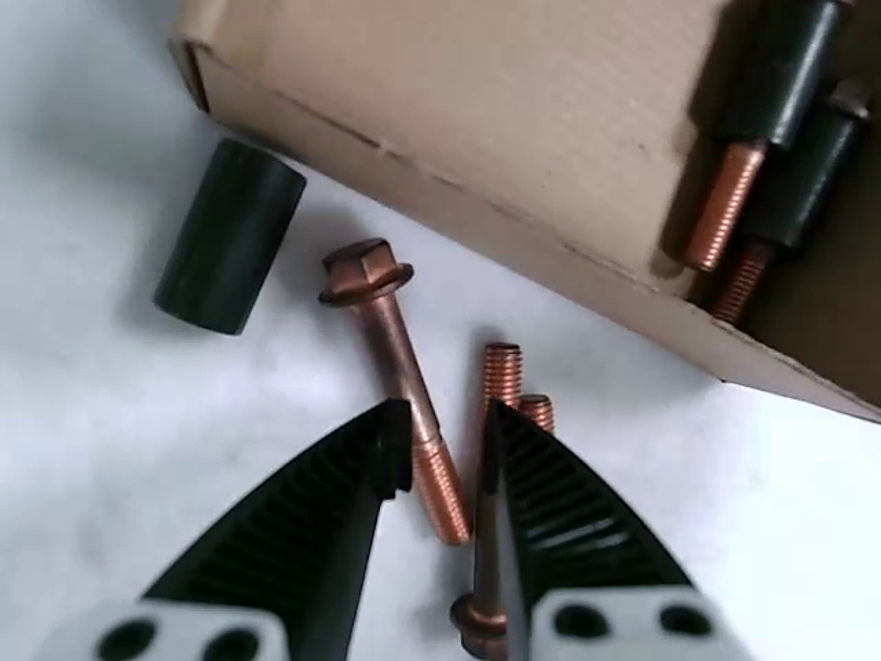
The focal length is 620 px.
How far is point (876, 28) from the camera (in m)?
0.158
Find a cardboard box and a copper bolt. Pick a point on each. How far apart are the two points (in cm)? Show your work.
Cardboard box: pixel (527, 127), depth: about 13.8 cm
Copper bolt: pixel (745, 157), depth: about 14.8 cm
Difference in the image plane: about 5.3 cm
Depth difference = 14.8 - 13.8 = 1.0 cm
Straight-line distance = sqrt(difference in the image plane^2 + depth difference^2) = sqrt(5.3^2 + 1.0^2) = 5.4 cm
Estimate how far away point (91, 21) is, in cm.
11.2
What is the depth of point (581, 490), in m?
0.100
